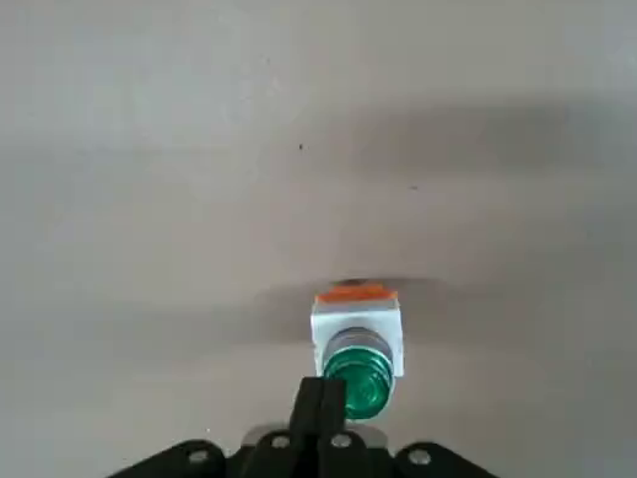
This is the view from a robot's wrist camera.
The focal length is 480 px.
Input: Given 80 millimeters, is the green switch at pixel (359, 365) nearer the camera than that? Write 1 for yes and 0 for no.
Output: 0
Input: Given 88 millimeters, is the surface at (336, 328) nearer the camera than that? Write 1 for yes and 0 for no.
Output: 0
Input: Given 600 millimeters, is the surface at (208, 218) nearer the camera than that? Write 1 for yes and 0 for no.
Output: 1
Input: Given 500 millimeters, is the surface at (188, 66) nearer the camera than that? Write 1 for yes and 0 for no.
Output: 1
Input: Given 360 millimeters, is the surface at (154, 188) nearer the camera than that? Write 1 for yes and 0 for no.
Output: 1
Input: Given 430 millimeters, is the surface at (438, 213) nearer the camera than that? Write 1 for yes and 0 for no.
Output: 1
